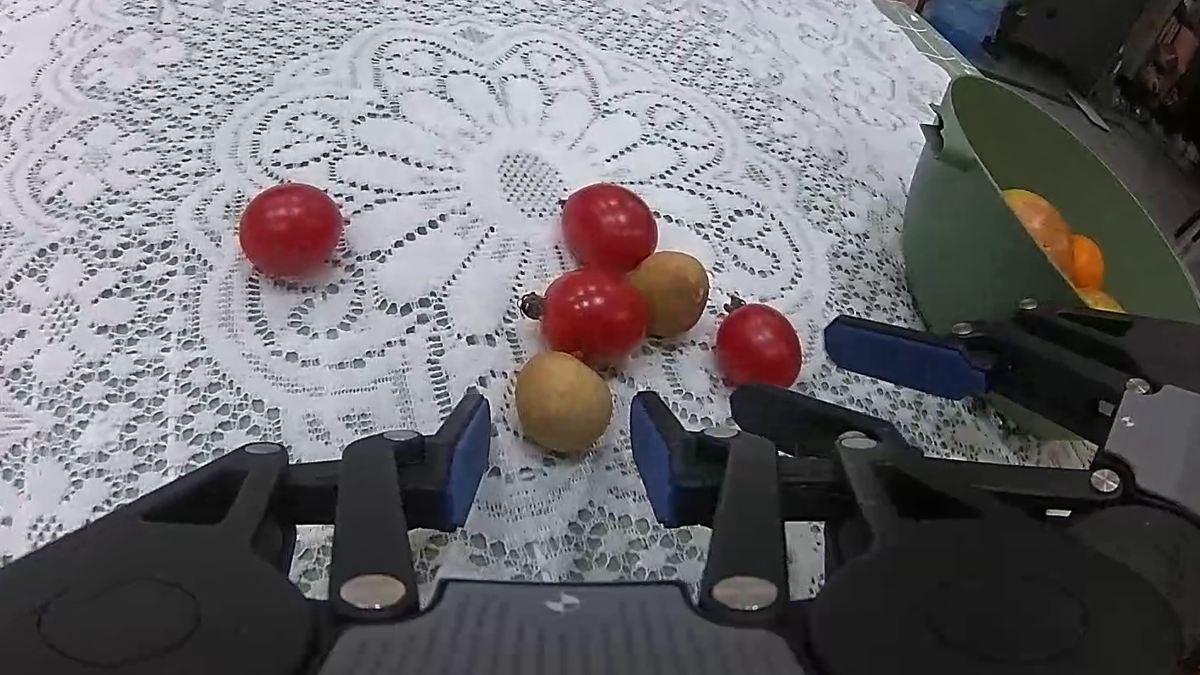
> The small tan fruit at (565, 404) — how wide is it in reality, in meters? Leave out the unit.
0.028
> Which is further into the scene, the brown fruit at (673, 282) or the orange at (1032, 209)?
orange
> In this picture, how far from the camera is the green bowl at (971, 255), in meters? Leave out the unit.
0.201
